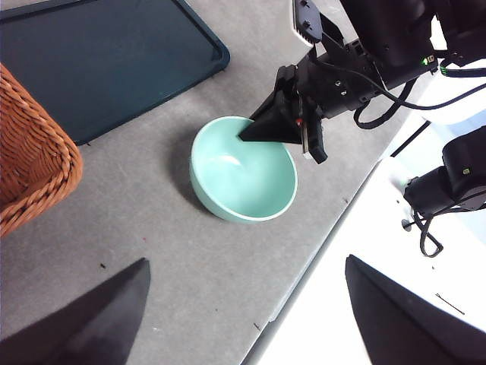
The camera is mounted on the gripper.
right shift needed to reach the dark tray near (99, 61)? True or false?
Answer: false
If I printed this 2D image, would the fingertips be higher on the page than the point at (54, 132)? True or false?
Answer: false
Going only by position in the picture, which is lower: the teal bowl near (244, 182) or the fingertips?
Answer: the fingertips
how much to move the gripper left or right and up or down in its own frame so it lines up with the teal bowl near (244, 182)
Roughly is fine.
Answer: left 7 mm; down 71 mm
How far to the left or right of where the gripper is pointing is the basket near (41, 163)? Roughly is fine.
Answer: left 169 mm
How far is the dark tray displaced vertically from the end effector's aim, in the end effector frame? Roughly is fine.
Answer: up 63 mm
